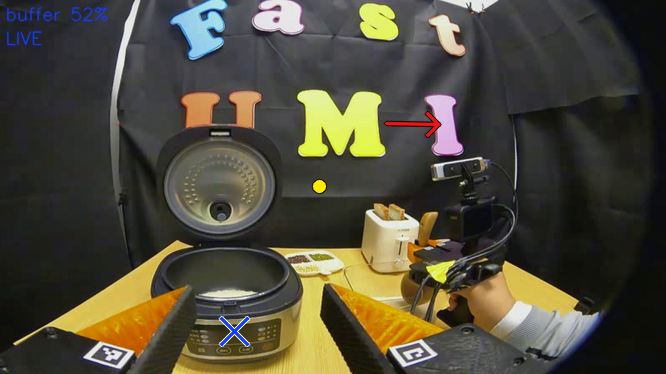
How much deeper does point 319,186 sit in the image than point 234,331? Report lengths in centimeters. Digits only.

70.5

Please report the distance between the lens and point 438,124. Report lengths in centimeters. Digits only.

99.8

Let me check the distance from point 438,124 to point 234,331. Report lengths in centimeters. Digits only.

103.2

